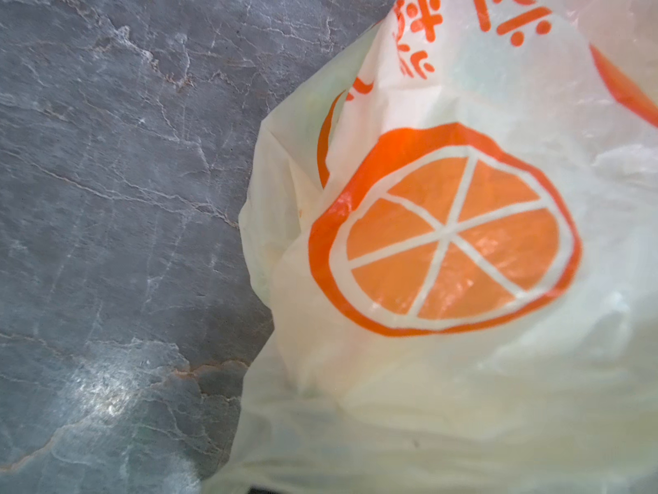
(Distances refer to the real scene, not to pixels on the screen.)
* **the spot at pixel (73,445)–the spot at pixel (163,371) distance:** 1.5 inches
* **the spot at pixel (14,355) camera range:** 3.9 inches
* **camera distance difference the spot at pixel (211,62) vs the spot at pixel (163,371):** 0.8 inches
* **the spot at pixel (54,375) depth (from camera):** 4.0 inches
